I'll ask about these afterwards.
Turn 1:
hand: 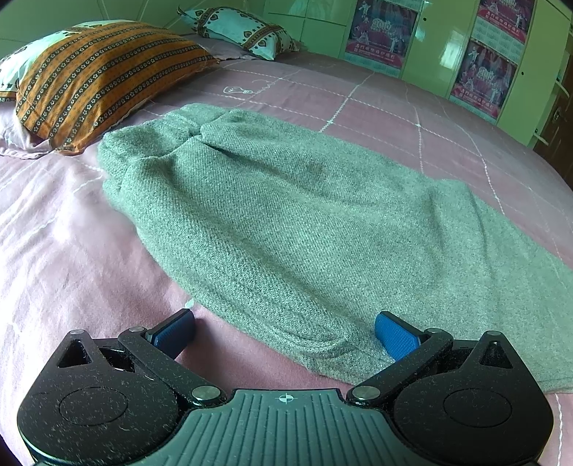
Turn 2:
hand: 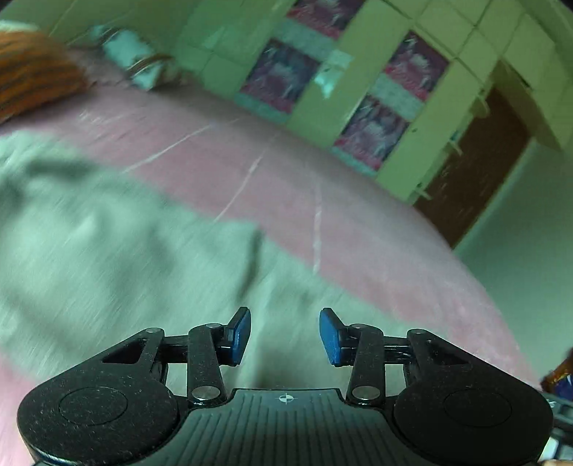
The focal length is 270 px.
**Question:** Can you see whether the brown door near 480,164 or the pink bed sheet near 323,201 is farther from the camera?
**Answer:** That's the brown door.

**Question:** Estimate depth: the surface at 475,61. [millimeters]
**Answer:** Estimated at 1471 millimeters.

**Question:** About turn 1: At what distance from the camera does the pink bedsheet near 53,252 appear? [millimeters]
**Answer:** Around 145 millimeters.

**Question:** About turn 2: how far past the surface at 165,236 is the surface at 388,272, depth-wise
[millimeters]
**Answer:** Something like 208 millimeters.

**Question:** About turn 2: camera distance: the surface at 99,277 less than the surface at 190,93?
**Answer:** Yes.

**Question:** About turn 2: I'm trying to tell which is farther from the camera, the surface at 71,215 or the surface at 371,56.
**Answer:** The surface at 371,56, I'd say.

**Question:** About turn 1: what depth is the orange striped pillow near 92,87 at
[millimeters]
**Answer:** About 265 millimeters from the camera.

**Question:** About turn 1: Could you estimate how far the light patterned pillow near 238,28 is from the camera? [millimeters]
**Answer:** Looks like 695 millimeters.

